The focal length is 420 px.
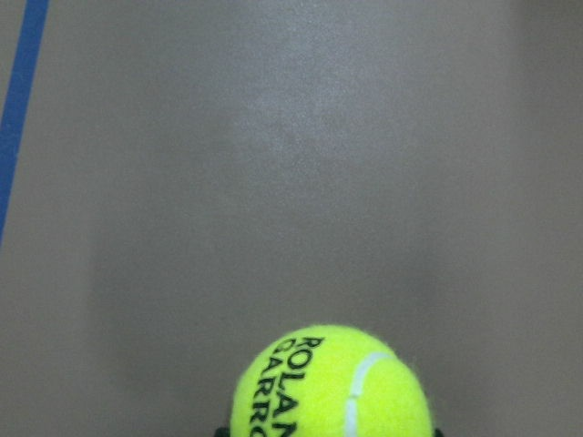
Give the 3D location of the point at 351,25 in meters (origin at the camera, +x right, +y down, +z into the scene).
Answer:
(0.030, -0.095, 0.209)

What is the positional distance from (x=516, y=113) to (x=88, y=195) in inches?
8.14

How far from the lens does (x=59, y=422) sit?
6.67 inches

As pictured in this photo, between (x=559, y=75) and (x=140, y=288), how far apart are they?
0.229 meters

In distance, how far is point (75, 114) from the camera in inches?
7.53

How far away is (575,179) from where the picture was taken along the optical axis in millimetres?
204

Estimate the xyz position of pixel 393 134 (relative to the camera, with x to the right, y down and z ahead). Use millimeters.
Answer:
(49, -40, 201)

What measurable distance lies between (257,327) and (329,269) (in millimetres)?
41

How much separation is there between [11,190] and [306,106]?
0.137 meters

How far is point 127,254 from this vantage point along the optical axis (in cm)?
18.3

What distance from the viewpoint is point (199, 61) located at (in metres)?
0.200

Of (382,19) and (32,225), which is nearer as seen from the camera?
(32,225)

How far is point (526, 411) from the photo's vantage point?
7.24 inches

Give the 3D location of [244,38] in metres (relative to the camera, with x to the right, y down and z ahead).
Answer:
(-0.023, -0.087, 0.204)

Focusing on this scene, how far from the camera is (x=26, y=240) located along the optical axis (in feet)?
0.592

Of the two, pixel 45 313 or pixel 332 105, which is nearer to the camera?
pixel 45 313

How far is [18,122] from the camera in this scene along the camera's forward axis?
0.189 meters

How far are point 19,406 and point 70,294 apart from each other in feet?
0.157

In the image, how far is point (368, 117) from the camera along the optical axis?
0.662 ft

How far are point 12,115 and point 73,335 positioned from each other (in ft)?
0.338

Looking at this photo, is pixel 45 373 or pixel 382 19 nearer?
pixel 45 373
